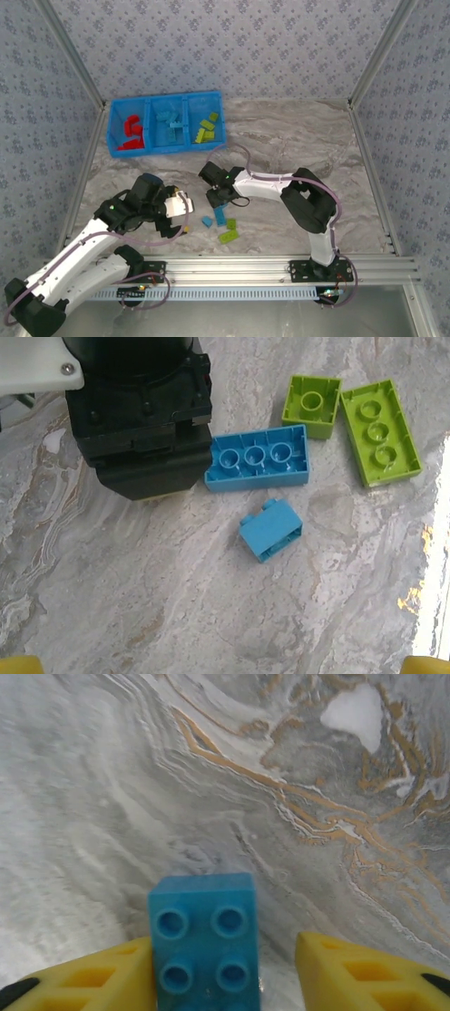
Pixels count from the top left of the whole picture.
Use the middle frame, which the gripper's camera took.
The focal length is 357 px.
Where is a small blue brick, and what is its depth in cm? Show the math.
Location: (271, 529)
Edges: (247, 544), (294, 510)
Apparent size = √((294 - 247)² + (544 - 510)²) = 58 px
True size ≈ 3.3 cm
Distance from the camera = focal length × true size / apparent size = 357 × 3.3 / 58 = 20.3 cm
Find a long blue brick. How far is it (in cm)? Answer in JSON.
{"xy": [258, 461], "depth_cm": 22.7}
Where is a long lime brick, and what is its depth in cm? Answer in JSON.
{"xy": [378, 433], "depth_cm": 22.1}
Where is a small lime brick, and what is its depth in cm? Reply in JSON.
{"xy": [312, 406], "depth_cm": 22.7}
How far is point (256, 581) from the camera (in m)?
0.228
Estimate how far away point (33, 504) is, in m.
0.276
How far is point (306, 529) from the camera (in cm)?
22.7
